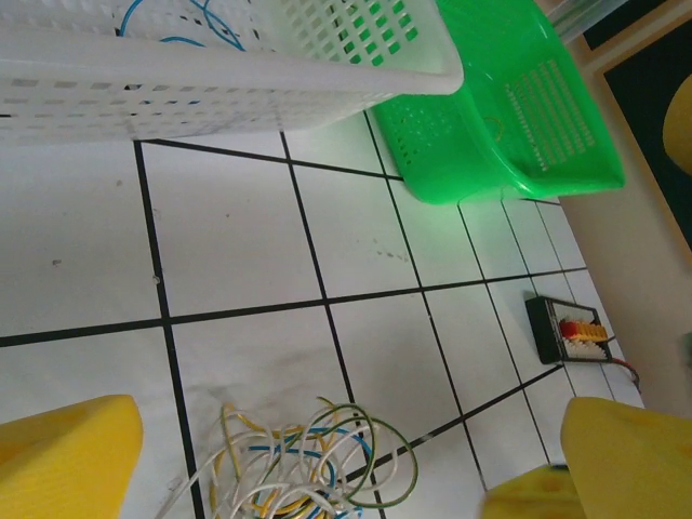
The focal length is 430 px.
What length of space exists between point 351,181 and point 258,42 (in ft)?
0.40

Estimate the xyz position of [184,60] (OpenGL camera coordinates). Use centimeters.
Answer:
(-4.8, 6.0, -12.7)

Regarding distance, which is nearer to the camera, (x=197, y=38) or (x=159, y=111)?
(x=159, y=111)

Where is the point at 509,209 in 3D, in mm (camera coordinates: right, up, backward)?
(196, 62, -504)

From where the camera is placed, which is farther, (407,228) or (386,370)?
(407,228)

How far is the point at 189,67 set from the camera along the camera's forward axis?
12.8cm

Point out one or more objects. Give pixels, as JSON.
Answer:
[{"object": "cables", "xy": [292, 464]}]

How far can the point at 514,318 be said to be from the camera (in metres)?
0.42

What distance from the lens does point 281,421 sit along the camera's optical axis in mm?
221

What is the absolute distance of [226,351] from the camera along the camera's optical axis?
0.22 metres

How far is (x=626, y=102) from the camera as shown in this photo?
627 millimetres

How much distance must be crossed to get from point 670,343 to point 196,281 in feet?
2.17

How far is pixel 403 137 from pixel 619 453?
1.018 ft

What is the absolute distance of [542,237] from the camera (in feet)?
1.76

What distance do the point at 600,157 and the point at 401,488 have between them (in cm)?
48.0

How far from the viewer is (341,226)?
0.30 metres

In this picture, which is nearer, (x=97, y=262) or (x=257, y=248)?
(x=97, y=262)

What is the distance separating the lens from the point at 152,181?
222 mm
